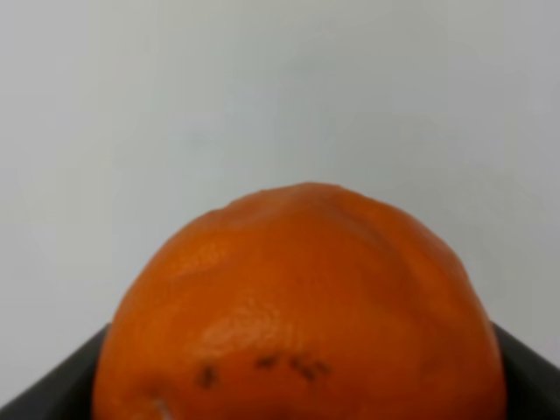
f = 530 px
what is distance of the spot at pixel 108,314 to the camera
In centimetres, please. 25.0 cm.
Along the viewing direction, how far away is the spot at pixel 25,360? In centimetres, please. 25.3 cm.
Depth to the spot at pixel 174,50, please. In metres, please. 0.223 m.
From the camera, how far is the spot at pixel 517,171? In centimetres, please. 24.4 cm.
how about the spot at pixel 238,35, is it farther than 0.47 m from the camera No.
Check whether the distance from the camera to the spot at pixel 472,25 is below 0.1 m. No.
